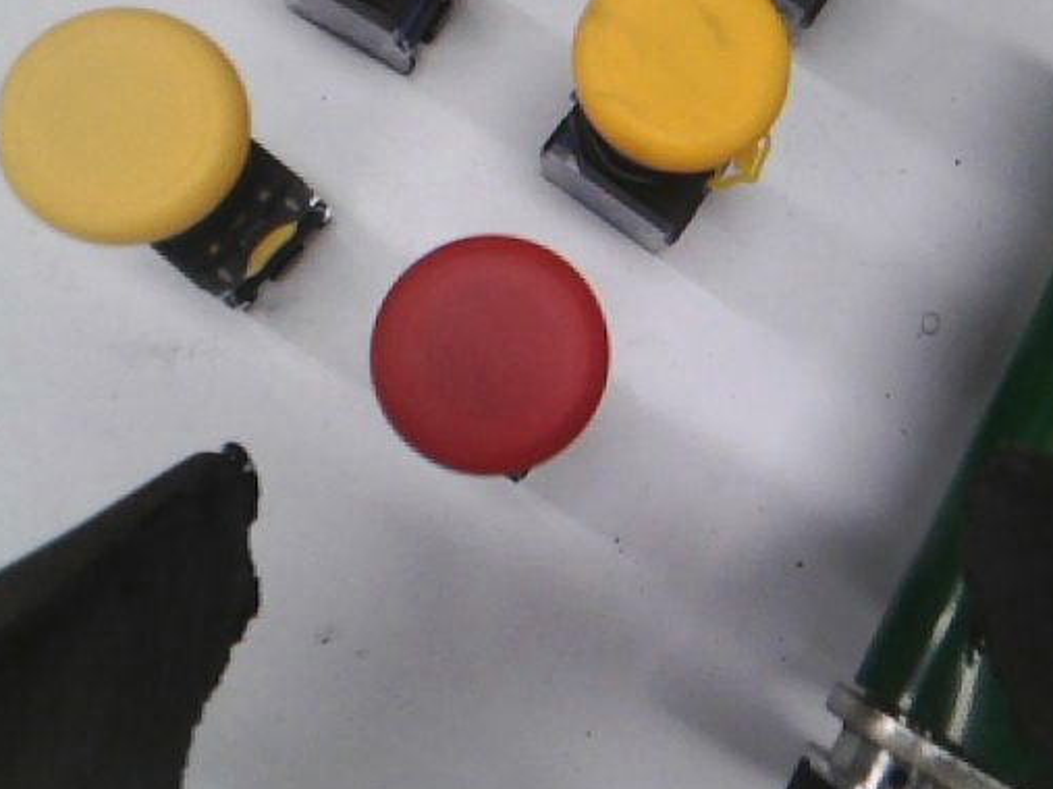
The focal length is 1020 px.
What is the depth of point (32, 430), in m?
0.224
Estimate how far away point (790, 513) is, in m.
0.240
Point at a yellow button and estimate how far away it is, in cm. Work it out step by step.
Position in the image: (123, 119)
Edges: (122, 9), (122, 241)
Size in pixels = 241 - 9 = 232 px
True size ~ 3.8 cm
Distance from the camera = focal length * true size / size in pixels = 1020 * 3.8 / 232 = 16.7 cm
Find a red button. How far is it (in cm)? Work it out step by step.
Position in the image: (491, 341)
Edges: (490, 237), (490, 474)
Size in pixels = 474 - 237 = 237 px
True size ~ 3.8 cm
Distance from the camera = focal length * true size / size in pixels = 1020 * 3.8 / 237 = 16.4 cm
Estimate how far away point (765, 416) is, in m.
0.243
